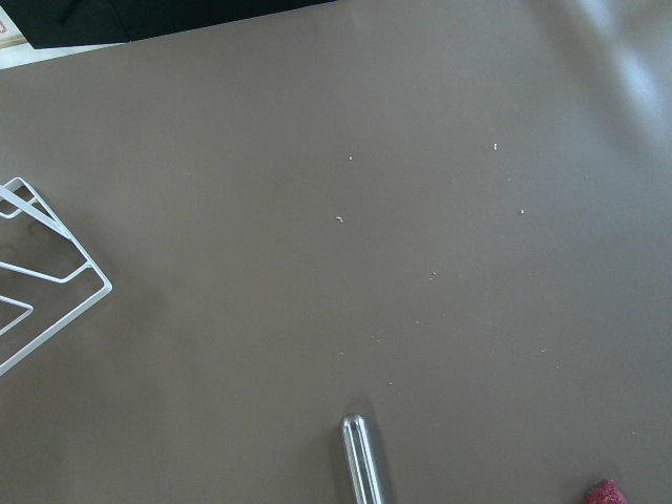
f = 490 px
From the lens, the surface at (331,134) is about 0.481 metres away.
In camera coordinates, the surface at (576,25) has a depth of 0.540 metres.
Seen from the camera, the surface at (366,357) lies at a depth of 0.429 metres.
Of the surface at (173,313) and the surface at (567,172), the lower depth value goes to the surface at (173,313).
